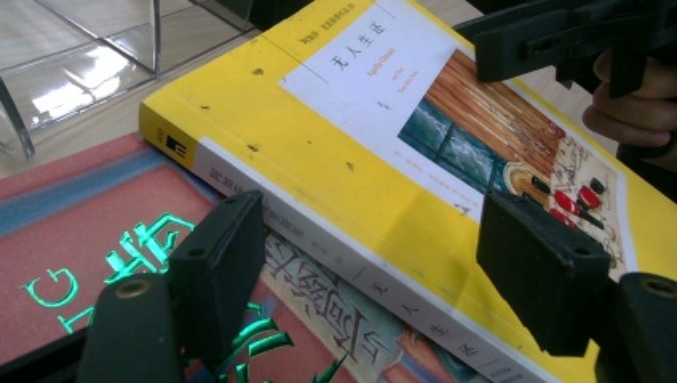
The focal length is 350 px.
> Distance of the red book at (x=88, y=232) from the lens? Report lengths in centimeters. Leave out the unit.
9.0
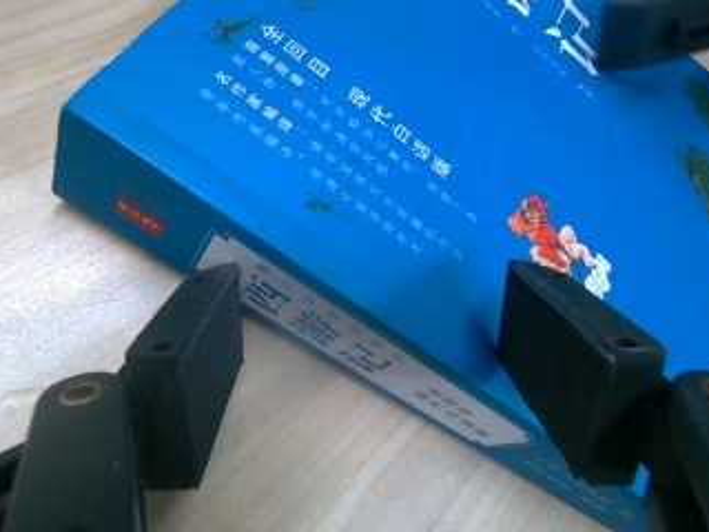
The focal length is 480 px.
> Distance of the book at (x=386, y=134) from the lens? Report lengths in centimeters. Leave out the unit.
10.3
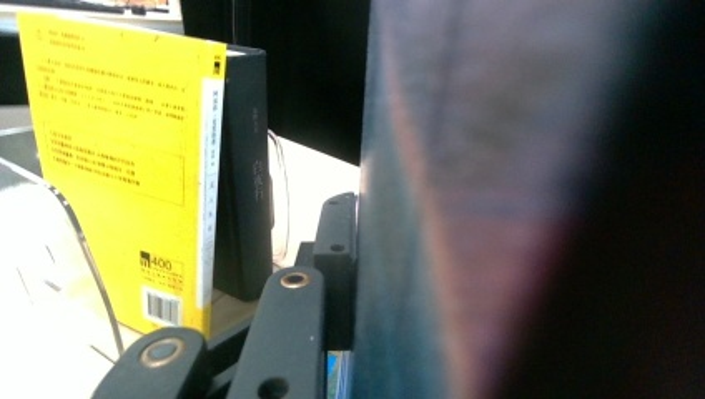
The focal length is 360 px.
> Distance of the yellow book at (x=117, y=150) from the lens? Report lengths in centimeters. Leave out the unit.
24.0
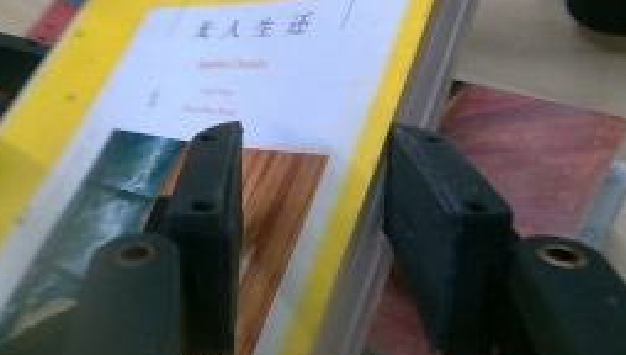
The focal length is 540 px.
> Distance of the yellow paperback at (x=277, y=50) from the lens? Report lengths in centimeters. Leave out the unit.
13.8
